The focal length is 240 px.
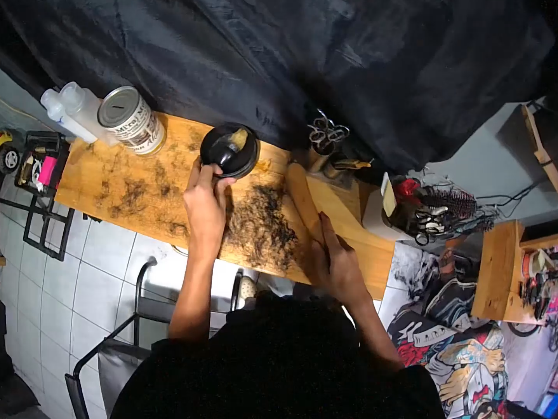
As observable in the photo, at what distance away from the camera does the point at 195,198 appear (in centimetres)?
33.0

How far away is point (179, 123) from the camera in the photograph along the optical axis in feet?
1.472

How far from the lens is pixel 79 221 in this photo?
1194 millimetres

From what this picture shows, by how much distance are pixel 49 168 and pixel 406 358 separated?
77.55 inches

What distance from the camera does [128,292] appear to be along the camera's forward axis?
117.1 centimetres

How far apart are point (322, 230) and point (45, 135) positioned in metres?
1.221

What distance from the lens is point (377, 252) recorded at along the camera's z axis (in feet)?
1.450

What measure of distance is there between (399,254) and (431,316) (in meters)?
0.452

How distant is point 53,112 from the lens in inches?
10.98

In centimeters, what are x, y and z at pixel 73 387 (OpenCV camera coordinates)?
(-64.6, 59.3, 38.3)

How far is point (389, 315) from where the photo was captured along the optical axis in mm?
1289

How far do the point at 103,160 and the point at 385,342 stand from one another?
2.185 feet

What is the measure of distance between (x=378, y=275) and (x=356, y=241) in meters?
0.083

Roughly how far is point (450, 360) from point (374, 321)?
0.902m

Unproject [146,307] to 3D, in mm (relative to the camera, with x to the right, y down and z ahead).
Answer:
(-759, 573, 1146)

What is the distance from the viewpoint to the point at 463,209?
1.924 ft

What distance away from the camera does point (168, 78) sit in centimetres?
30.8

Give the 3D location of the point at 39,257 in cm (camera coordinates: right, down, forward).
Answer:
(-178.9, 34.7, 108.1)
